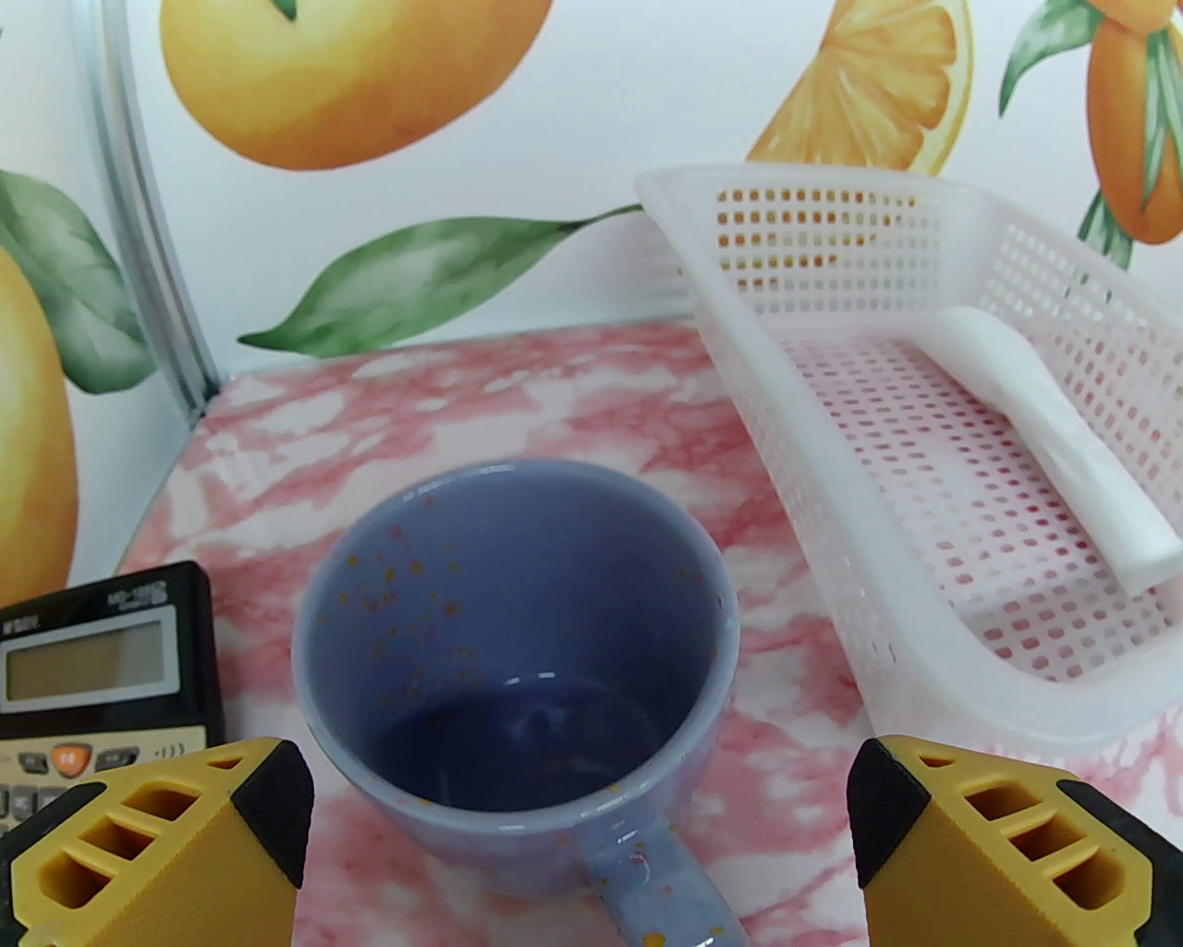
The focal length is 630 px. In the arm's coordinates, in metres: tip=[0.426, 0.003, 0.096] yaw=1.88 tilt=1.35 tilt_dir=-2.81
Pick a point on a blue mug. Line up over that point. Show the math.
Blue mug: at (518, 592)
Spot straight below the gripper: (582, 882)
Error right in the picture ≈ -0.011 m
Error up in the picture ≈ 0.068 m
Picture right, in the arm's axes = (cos(yaw), sin(yaw)) = (cos(1.88), sin(1.88)) = (-0.304, 0.953)
Picture up, in the arm's axes = (-sin(yaw), cos(yaw)) = (-0.953, -0.304)
Move = error right * picture right + error up * picture up = -0.011 * (-0.304, 0.953) + 0.068 * (-0.953, -0.304) = (-0.061, -0.031) m
Goal = tip + move = (0.426, 0.003) + (-0.061, -0.031) = (0.365, -0.028) m
Length of the move = sqrt((-0.061)^2 + (-0.031)^2) = 0.068 m
Lined up to begin with (within 0.02 m)? 0.068 >= 0.02, so no
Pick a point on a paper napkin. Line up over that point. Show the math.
Paper napkin: at (1054, 444)
Spot straight below the gripper: (582, 882)
Error right in the picture ≈ 0.230 m
Error up in the picture ≈ 0.130 m
Picture right, in the arm's axes = (cos(yaw), sin(yaw)) = (cos(1.88), sin(1.88)) = (-0.304, 0.953)
Picture up, in the arm's axes = (-sin(yaw), cos(yaw)) = (-0.953, -0.304)
Move = error right * picture right + error up * picture up = 0.230 * (-0.304, 0.953) + 0.130 * (-0.953, -0.304) = (-0.194, 0.180) m
Goal = tip + move = (0.426, 0.003) + (-0.194, 0.180) = (0.232, 0.183) m
Length of the move = sqrt((-0.194)^2 + 0.180^2) = 0.265 m
Lined up to begin with (within 0.02 m)? 0.265 >= 0.02, so no
